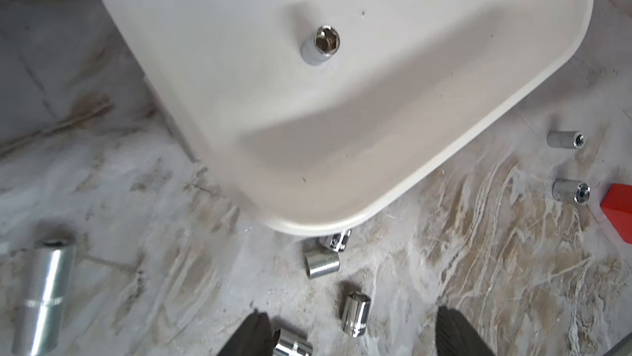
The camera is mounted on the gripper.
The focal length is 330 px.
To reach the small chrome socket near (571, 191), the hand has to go right.
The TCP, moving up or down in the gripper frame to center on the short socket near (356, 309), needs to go 96 mm down.
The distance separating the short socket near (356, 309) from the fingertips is 125 mm.
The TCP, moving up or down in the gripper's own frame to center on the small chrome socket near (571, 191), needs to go 72 mm down.
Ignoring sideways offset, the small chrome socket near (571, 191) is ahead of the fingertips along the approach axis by 167 mm.
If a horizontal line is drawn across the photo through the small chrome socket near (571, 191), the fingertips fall below it.
